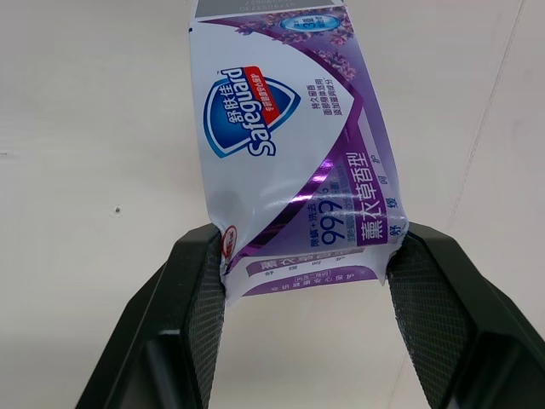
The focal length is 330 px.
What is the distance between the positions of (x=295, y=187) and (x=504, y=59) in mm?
201

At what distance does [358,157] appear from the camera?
84 mm

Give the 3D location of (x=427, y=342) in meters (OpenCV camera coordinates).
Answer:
(0.034, 0.031, 0.074)

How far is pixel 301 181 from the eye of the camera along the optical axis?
8.1 cm

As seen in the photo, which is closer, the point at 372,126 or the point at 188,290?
the point at 188,290

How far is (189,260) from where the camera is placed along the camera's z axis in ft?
0.240

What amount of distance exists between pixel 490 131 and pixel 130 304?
0.227 metres

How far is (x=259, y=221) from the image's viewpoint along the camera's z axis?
7.8 centimetres

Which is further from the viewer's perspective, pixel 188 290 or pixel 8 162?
pixel 8 162

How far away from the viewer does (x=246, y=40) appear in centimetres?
11.5

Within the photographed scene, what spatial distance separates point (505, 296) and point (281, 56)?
9.1 cm

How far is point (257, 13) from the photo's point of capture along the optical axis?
0.406 ft

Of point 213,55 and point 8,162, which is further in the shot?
point 8,162

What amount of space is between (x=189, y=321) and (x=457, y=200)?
200mm

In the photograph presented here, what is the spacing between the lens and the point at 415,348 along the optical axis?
0.263ft

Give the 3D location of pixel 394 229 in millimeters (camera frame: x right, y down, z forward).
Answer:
(28, 6, 79)

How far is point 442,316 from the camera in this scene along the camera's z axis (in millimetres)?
67

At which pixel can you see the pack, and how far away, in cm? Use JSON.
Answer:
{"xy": [293, 153], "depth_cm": 8.5}
